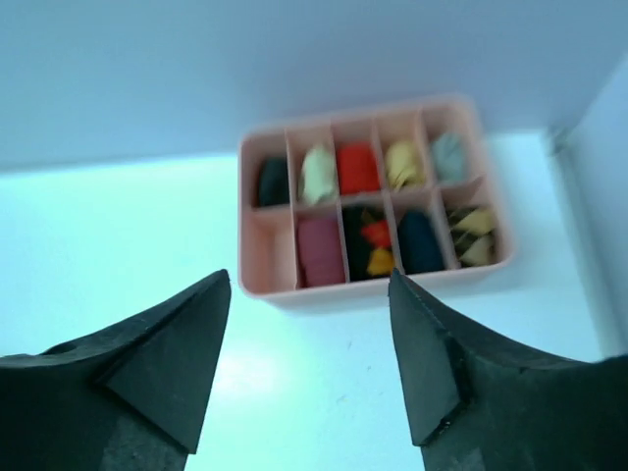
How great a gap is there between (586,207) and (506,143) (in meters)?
0.140

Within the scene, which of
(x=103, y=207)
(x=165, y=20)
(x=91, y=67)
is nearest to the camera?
(x=165, y=20)

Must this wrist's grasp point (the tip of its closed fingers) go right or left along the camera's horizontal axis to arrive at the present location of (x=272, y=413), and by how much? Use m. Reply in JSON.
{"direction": "left", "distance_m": 0.053}

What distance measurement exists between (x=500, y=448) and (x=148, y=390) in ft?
0.227

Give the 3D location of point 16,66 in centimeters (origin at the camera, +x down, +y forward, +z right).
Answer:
(-19.3, 44.1, -35.3)

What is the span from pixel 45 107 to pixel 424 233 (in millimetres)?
516

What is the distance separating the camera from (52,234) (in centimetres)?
59.7

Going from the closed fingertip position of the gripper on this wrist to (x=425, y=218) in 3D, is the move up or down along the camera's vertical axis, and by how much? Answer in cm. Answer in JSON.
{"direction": "up", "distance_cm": 3.7}

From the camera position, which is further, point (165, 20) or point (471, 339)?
point (165, 20)

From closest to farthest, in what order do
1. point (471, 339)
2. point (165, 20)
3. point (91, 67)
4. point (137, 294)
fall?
point (471, 339) → point (165, 20) → point (91, 67) → point (137, 294)

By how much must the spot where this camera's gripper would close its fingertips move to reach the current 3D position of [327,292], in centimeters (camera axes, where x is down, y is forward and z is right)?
(4.7, 27.8, 1.1)

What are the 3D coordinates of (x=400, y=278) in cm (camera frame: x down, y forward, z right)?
(1.6, 13.6, 2.8)

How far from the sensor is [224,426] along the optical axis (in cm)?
45.4

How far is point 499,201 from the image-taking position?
1.439 feet

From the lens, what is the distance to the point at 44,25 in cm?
39.5

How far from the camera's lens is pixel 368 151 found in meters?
0.519

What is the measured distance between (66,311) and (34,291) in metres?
0.067

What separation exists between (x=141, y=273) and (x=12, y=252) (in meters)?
0.230

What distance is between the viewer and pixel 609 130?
484mm

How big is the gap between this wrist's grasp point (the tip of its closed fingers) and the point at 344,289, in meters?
0.282

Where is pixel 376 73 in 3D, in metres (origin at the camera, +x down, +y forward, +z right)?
(-0.198, 0.475, 0.067)

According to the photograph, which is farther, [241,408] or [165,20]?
[241,408]

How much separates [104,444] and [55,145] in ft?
2.117

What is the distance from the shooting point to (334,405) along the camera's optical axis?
0.447 m

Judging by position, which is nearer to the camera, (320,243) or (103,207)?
(320,243)

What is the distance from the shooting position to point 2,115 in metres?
0.513

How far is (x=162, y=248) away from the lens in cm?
56.1
